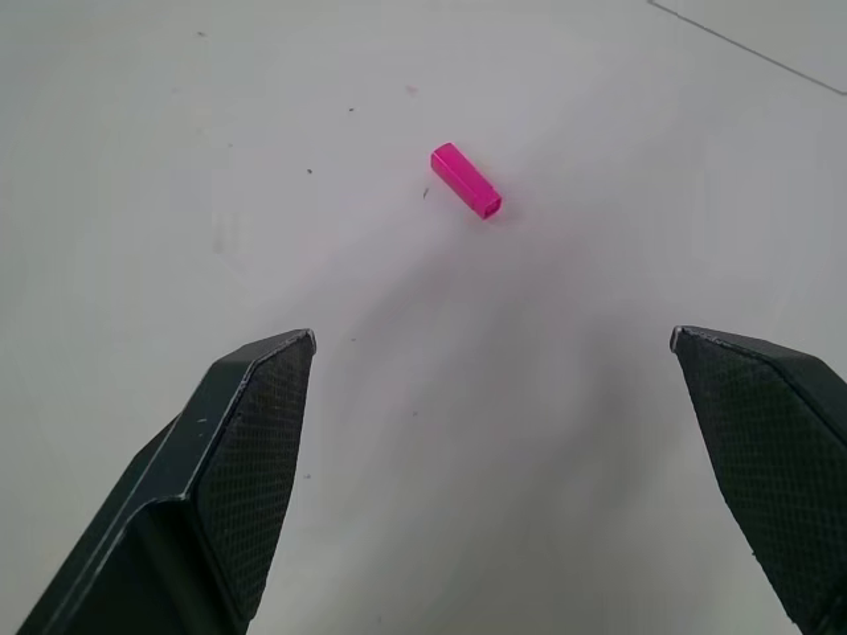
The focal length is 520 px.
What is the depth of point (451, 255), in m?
0.18
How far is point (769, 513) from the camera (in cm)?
7.5
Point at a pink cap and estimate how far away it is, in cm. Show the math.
Location: (451, 166)
Edges: (436, 150), (496, 210)
Span in pixels = sqrt((496 - 436)**2 + (210 - 150)**2) = 85 px
Real span ~ 3.0 cm
Depth = focal length * real span / span in pixels = 520 * 3.0 / 85 = 18.4 cm
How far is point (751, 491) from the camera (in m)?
0.08
